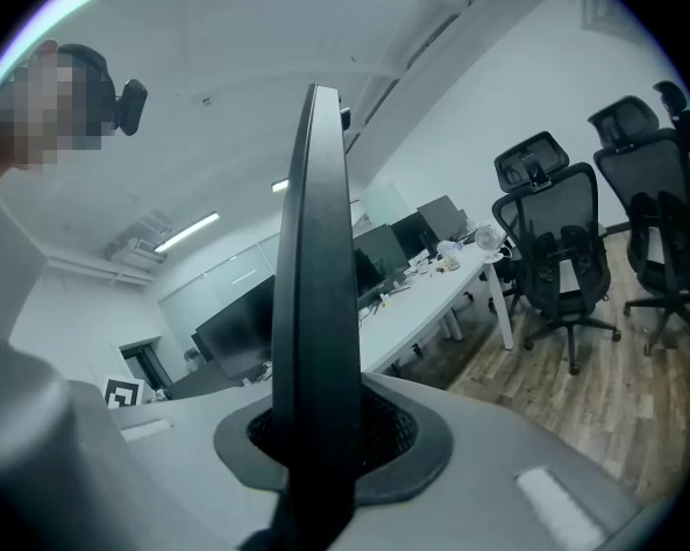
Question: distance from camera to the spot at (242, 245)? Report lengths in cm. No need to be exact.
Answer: 319 cm

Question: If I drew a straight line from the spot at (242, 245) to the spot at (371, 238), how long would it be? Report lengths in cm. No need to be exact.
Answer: 302 cm

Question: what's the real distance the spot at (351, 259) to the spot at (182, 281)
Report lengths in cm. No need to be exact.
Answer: 410 cm

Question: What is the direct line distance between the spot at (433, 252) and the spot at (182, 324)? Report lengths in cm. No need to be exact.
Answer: 428 cm

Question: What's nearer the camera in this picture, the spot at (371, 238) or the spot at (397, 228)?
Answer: The spot at (371, 238)

